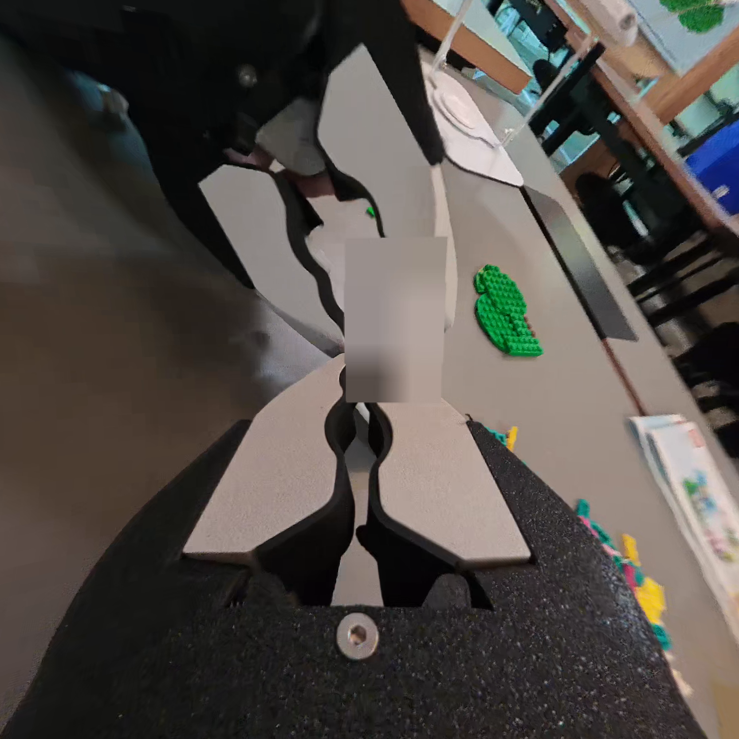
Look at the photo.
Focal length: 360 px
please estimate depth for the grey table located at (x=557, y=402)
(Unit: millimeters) 312
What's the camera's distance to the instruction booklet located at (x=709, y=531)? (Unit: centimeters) 33.4
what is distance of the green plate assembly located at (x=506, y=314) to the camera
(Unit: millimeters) 327
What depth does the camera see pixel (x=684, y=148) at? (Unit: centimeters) 197.1
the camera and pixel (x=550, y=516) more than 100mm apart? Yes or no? no
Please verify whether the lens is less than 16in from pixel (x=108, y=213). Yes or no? yes
